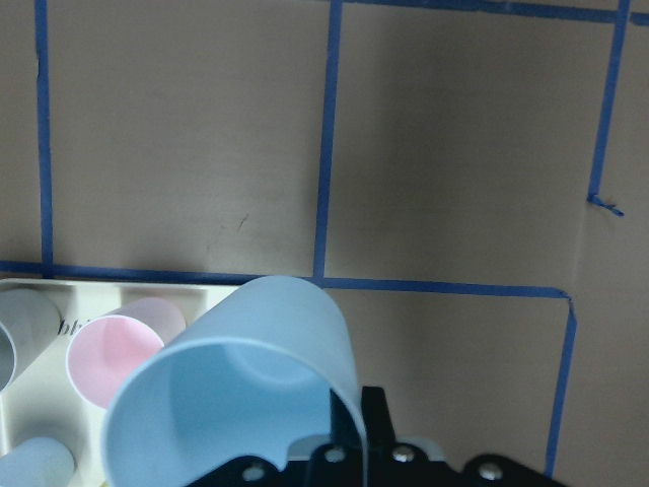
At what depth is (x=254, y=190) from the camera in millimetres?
411

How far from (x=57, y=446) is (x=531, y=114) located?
0.523 metres

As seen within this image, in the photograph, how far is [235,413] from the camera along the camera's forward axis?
0.189 m

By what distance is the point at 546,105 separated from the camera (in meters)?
0.404

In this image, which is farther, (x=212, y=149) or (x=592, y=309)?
(x=592, y=309)

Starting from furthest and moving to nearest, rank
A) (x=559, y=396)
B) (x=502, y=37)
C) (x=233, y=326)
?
1. (x=559, y=396)
2. (x=502, y=37)
3. (x=233, y=326)

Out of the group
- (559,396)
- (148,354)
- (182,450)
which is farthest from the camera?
(559,396)

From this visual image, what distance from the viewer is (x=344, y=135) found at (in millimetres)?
405

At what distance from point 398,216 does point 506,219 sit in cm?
9.8

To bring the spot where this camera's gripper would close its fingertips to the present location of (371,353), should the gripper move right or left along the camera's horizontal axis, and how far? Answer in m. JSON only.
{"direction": "right", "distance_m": 0.029}

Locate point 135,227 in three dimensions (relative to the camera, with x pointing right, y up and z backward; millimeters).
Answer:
(-168, 16, -414)

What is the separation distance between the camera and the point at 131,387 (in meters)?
0.147

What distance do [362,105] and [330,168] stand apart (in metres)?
0.060

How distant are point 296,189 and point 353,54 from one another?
0.401 ft

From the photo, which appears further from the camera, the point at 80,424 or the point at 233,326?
the point at 80,424

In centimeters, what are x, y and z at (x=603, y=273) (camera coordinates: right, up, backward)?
(25.5, -2.6, -43.2)

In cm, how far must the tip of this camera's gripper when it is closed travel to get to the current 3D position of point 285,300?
4.7

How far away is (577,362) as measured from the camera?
0.447 meters

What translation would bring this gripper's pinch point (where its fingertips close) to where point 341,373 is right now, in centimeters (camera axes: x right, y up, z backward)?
(-0.8, 1.9, 1.9)

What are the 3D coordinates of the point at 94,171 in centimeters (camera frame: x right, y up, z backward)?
(-20.0, 6.3, -40.5)

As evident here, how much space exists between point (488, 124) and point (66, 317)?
411 millimetres

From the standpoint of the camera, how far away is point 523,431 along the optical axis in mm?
458

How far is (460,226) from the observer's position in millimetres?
421

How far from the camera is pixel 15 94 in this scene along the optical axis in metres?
0.392

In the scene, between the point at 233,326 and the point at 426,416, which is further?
the point at 426,416

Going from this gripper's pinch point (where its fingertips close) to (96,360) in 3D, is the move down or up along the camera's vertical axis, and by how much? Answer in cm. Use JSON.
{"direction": "down", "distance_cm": 3.4}

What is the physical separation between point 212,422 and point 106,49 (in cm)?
33.9
